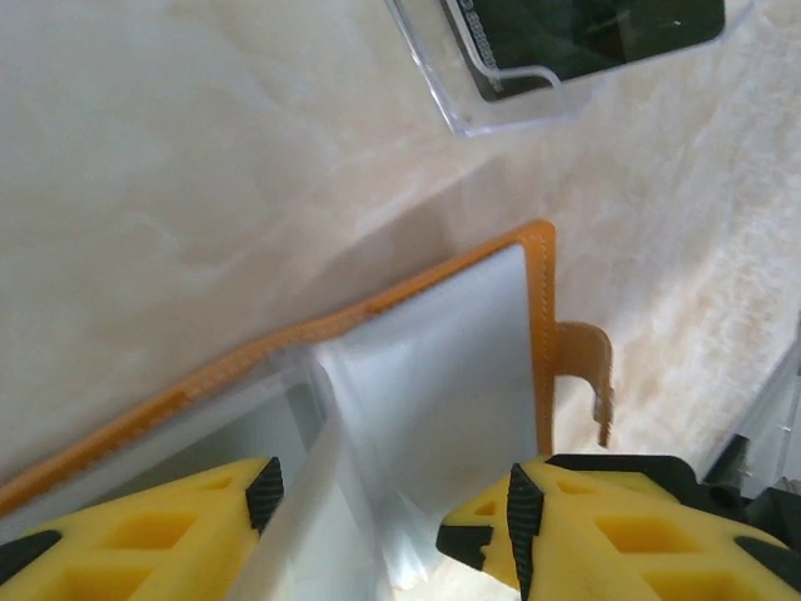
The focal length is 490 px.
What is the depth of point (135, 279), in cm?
8.9
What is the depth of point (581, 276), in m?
0.19
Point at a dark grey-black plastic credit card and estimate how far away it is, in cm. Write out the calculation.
Location: (577, 38)
Edge pixels: (458, 40), (709, 40)
Span in the image = 709 - 458 = 251 px
Real span: about 5.3 cm
Distance = focal length * real span / span in the image = 490 * 5.3 / 251 = 10.3 cm
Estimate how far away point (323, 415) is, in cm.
12.2
